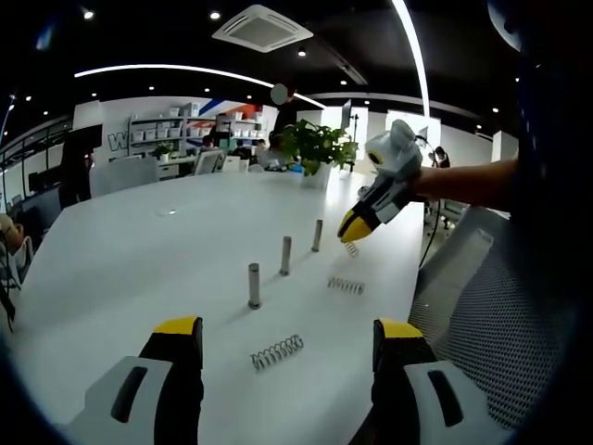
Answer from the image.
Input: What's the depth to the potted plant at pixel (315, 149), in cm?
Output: about 81.2 cm
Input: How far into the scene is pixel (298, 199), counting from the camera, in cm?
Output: about 69.8 cm
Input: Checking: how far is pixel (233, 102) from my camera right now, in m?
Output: about 4.939 m
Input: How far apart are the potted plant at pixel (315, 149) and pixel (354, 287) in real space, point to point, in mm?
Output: about 697 mm
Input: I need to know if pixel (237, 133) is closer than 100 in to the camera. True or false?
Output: false
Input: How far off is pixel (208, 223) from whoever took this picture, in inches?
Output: about 17.3 in
